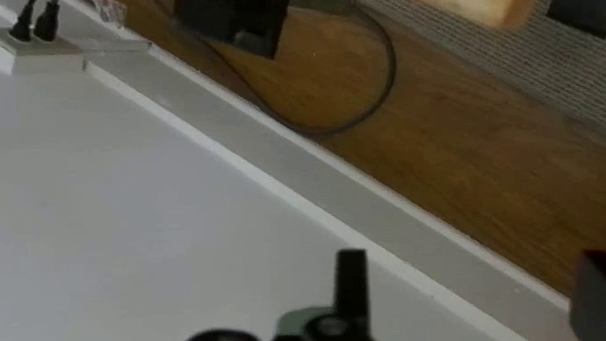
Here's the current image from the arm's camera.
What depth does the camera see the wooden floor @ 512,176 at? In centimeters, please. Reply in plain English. From where the picture was taken, the wooden floor @ 512,176 is about 87.4 centimetres away.
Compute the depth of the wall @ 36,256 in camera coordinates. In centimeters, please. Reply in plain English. The z-distance from the camera to the wall @ 36,256 is 61.7 centimetres.
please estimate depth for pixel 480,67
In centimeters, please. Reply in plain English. In camera coordinates, pixel 480,67 has a depth of 86.8 centimetres.
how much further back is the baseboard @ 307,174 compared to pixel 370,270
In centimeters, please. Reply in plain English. Along the depth axis, the baseboard @ 307,174 lies beyond pixel 370,270 by 12.2 centimetres.
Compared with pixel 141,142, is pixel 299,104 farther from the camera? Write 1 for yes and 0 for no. 1
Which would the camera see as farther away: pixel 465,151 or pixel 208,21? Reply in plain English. Between pixel 208,21 and pixel 465,151, the one that lies farther from the camera is pixel 465,151.
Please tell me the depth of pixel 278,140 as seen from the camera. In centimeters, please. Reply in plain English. Seen from the camera, pixel 278,140 lies at a depth of 96.4 centimetres.
